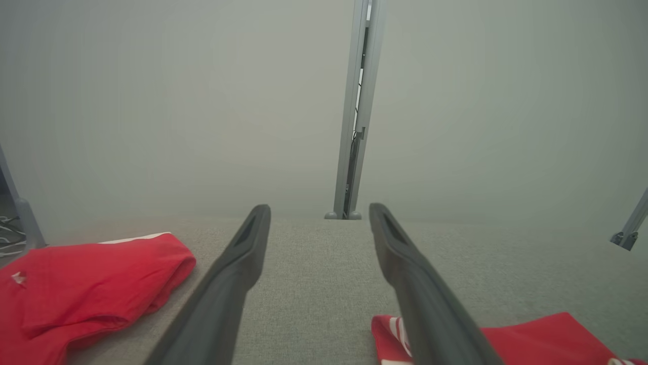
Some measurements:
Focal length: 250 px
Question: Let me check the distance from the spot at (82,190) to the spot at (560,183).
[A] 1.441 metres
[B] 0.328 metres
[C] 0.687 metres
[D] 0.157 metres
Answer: [A] 1.441 metres

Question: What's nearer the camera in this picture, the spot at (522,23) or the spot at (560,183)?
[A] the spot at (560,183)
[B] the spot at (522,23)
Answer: [B] the spot at (522,23)

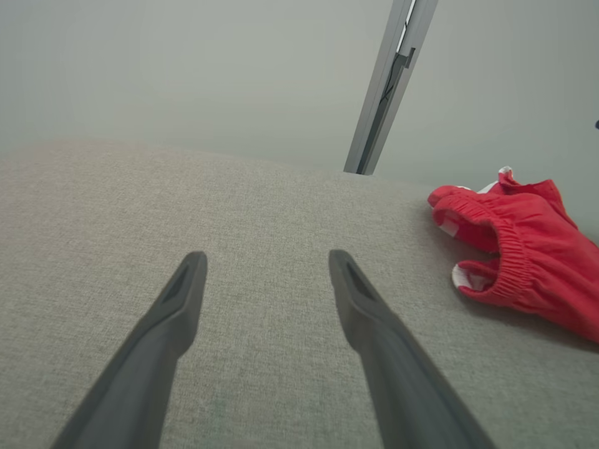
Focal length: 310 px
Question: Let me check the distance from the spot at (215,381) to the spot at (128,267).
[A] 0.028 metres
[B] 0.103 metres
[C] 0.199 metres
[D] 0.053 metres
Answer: [B] 0.103 metres

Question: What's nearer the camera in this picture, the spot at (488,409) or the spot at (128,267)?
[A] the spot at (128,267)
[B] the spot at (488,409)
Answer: [B] the spot at (488,409)

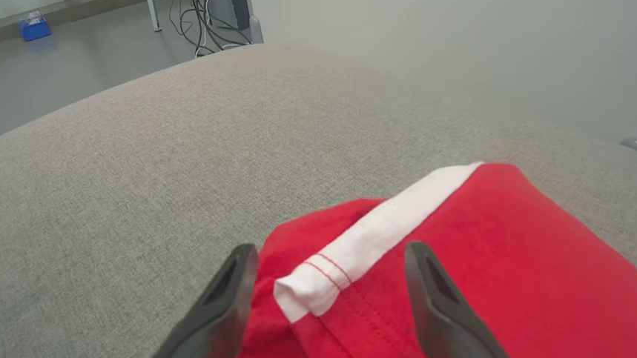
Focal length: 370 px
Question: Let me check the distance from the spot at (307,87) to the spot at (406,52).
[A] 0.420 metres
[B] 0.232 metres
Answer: [A] 0.420 metres

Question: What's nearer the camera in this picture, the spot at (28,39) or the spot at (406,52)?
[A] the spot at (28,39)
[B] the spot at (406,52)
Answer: [B] the spot at (406,52)

